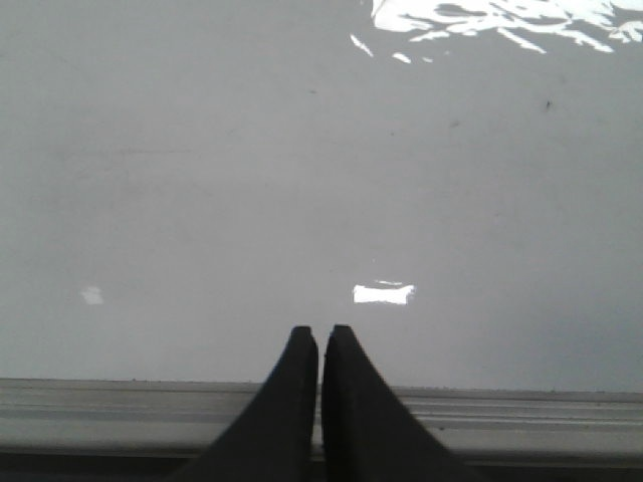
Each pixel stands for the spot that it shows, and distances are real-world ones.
### Can you measure point <225, 197> to point <121, 336>? Reply in plain English.
The direct distance between point <225, 197> and point <121, 336> works out to 5.9 centimetres.

### Depth to point <125, 139>, please. Reply in plain English.
The scene depth at point <125, 139> is 17.4 centimetres.

### Report the depth value at point <466, 257>. Reply in plain English.
From the lens, point <466, 257> is about 16.9 centimetres away.

### Estimate depth: point <599, 81>. Reply in plain English.
Looking through the camera, point <599, 81> is about 17.1 centimetres away.

### Give me the range from the camera to point <297, 389>. Reply in plain English.
The estimated depth of point <297, 389> from the camera is 8.4 centimetres.

### Estimate depth: point <225, 197>. Reply in plain English.
The depth of point <225, 197> is 17.2 centimetres.

